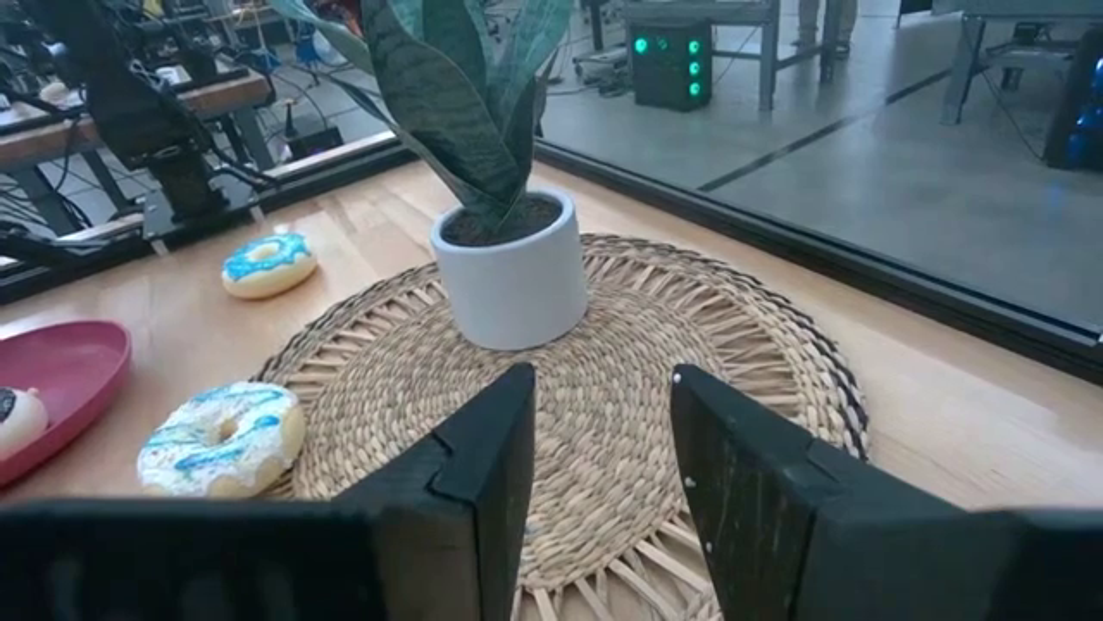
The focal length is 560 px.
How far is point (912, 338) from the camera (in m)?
0.321
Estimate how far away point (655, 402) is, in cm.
30.7
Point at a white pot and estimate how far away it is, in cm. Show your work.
Pixel: (514, 283)
Edge pixels: (444, 288), (581, 258)
Size in the image = sqrt((581 - 444)^2 + (288 - 258)^2) = 140 px
True size ≈ 9.1 cm
Depth = focal length * true size / size in the image = 560 * 9.1 / 140 = 36.4 cm
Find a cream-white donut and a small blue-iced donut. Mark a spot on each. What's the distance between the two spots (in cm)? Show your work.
Cream-white donut: pixel (224, 447), depth ≈ 29.2 cm
Small blue-iced donut: pixel (273, 261), depth ≈ 49.5 cm
Offset in the image plane ≈ 13.8 cm
Depth offset = 49.5 - 29.2 = 20.3 cm
Total distance = sqrt(offset in the image plane^2 + depth offset^2) = sqrt(13.8^2 + 20.3^2) = 24.5 cm
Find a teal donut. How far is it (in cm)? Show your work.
Pixel: (238, 266)
Edge pixels: (222, 267), (305, 243)
Size in the image = sqrt((305 - 222)^2 + (267 - 243)^2) = 86 px
True size ≈ 7.5 cm
Depth = focal length * true size / size in the image = 560 * 7.5 / 86 = 48.8 cm
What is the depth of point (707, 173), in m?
2.324
